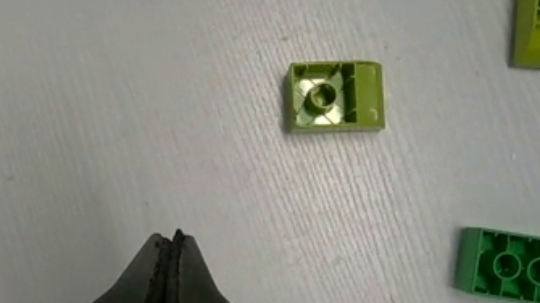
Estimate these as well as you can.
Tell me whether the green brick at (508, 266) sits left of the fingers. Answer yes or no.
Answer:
no
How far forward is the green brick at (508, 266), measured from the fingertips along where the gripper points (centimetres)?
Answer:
Roughly 7.7 cm.
